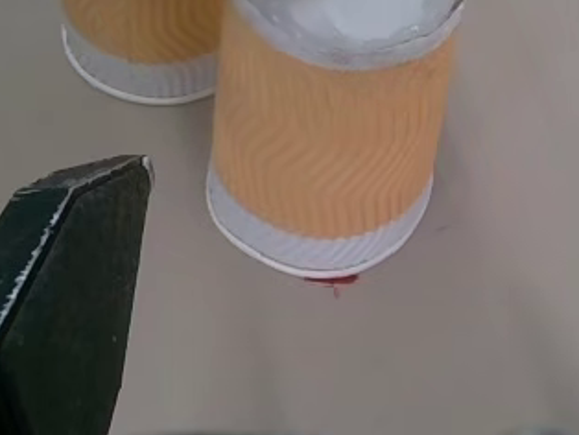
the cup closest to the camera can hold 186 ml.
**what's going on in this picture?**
two ridged orange and white cups are on a plain surface, with a dark gripper finger at the left and a small red mark by the nearer cup.

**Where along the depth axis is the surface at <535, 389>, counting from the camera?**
about 20.2 centimetres

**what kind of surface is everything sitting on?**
a plain greyish-beige surface

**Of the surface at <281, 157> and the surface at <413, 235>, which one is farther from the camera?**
the surface at <413, 235>

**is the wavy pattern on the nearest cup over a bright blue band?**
no, the band with the wavy pattern is orange-tan.

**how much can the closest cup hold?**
the closest cup can hold 186 ml.

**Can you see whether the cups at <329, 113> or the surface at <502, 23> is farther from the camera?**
the surface at <502, 23>

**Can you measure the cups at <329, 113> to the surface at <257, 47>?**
about 2.3 centimetres

